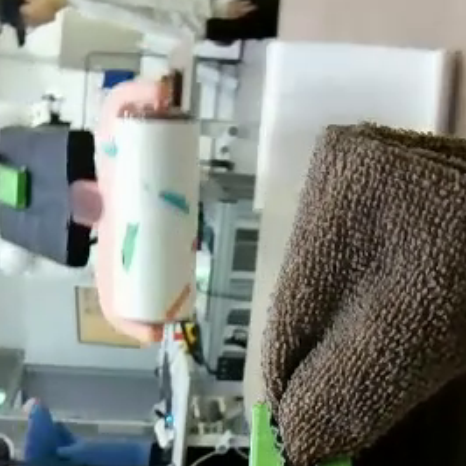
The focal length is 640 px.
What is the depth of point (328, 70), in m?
0.352
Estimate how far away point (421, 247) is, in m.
0.110
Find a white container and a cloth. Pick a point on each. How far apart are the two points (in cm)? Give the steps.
White container: pixel (153, 200), depth ≈ 29.4 cm
Cloth: pixel (459, 298), depth ≈ 10.8 cm
Offset in the image plane ≈ 6.9 cm
Depth offset = 29.4 − 10.8 = 18.6 cm
Total distance = √(offset in the image plane² + depth offset²) = √(6.9² + 18.6²) = 19.8 cm
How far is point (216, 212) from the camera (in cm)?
214.8
